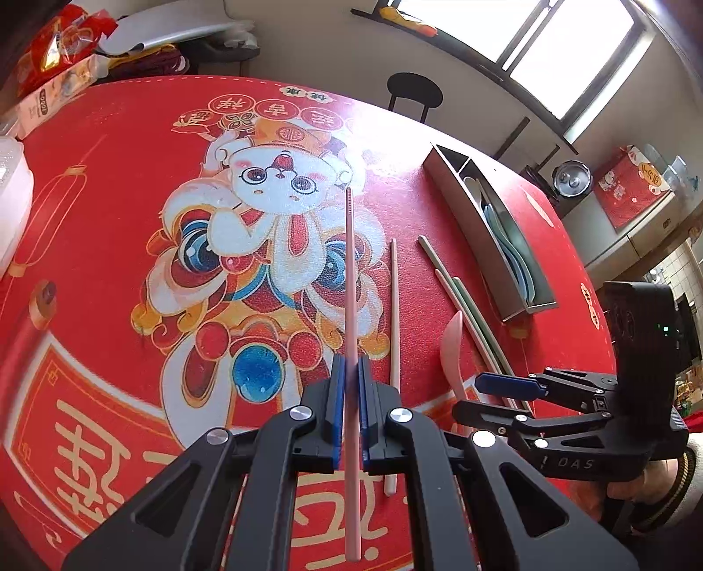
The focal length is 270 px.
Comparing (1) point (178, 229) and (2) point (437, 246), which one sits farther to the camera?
(2) point (437, 246)

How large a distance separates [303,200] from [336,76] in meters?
1.050

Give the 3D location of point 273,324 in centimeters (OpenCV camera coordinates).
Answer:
(-5.3, 2.3, 18.5)

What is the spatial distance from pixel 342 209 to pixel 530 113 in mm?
1504

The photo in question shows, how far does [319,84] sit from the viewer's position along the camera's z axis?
2.999 ft

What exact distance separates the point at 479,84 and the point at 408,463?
1452 mm

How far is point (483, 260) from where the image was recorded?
0.293 meters

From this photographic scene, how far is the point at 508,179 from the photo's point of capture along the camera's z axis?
0.527 m

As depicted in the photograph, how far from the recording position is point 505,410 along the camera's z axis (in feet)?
0.449

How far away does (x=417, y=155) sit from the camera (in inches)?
15.36

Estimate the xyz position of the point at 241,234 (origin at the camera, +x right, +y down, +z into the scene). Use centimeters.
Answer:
(-9.0, -4.9, 21.1)

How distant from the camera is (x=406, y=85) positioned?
2.437 feet

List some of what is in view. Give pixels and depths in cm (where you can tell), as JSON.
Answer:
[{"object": "red table mat", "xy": [110, 220]}, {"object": "black chair", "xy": [413, 95], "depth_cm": 77.9}, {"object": "window", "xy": [549, 48]}, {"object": "pink chopstick", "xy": [350, 281]}]

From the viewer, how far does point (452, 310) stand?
0.251 m

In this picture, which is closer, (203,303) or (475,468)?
(475,468)

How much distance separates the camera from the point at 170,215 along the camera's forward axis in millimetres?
193

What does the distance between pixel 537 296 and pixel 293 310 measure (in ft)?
1.009

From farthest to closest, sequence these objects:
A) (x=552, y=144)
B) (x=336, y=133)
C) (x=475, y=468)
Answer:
(x=552, y=144)
(x=336, y=133)
(x=475, y=468)
